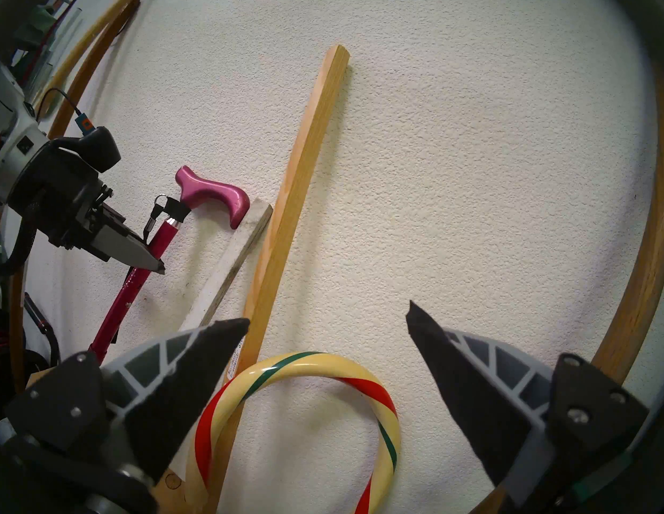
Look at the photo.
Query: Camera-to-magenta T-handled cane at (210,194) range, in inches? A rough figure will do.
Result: Around 11 inches.
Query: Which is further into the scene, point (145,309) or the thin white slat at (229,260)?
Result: Point (145,309).
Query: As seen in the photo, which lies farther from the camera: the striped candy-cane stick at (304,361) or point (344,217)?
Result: Point (344,217).
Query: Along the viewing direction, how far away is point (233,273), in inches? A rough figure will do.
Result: Around 11 inches.
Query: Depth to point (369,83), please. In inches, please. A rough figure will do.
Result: Around 10 inches.
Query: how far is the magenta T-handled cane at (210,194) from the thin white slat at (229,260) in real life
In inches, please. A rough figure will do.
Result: Around 3 inches.
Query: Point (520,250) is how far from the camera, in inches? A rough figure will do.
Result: Around 9 inches.
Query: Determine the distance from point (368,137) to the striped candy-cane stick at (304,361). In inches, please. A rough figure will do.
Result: Around 9 inches.
